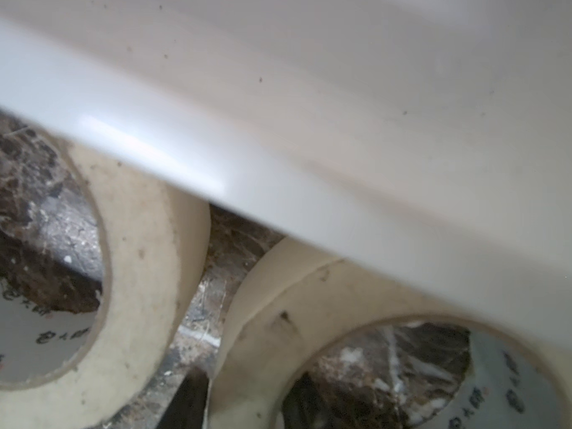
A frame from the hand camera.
So is the art tape seen at (542,413) left of the fingers, or right of them? Answer: Right
